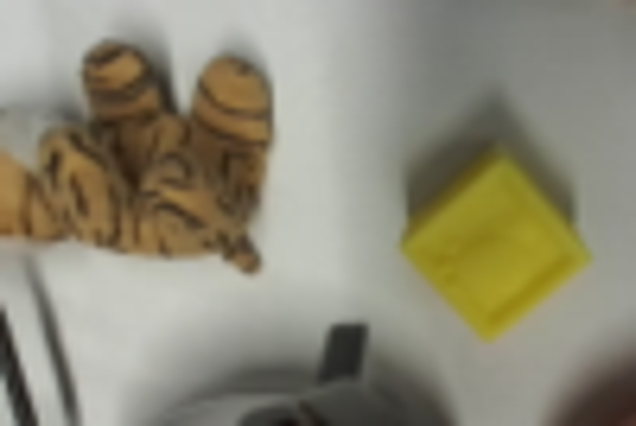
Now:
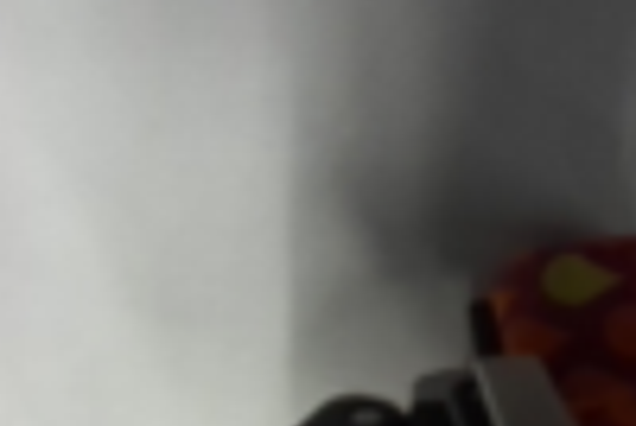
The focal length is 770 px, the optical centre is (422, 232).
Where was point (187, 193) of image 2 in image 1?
out of view
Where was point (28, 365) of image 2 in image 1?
out of view
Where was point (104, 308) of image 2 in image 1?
out of view
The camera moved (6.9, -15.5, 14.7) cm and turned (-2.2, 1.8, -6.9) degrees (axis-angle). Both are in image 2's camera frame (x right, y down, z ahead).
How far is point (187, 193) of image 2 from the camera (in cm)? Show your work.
In image 1: out of view, so can't triangulate
Depth by eye ≈ 16.6 cm
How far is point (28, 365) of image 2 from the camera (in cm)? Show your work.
In image 1: out of view, so can't triangulate
Depth by eye ≈ 17.9 cm
